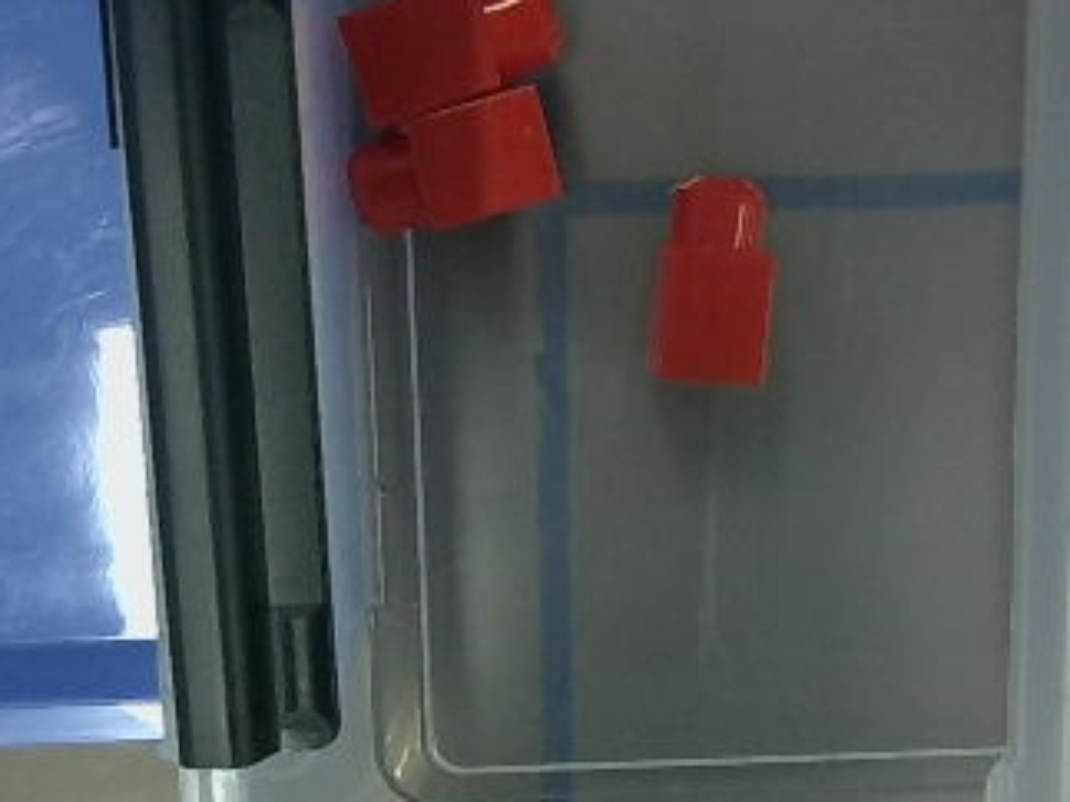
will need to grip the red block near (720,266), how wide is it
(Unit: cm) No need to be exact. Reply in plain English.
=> To grasp the red block near (720,266), the gripper must open about 3 cm.
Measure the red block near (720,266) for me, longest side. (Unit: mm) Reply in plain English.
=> A ruler laid along the red block near (720,266) would read about 59 mm.
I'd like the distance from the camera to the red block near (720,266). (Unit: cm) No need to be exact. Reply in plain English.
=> The camera sees the red block near (720,266) at a depth of 43 cm.
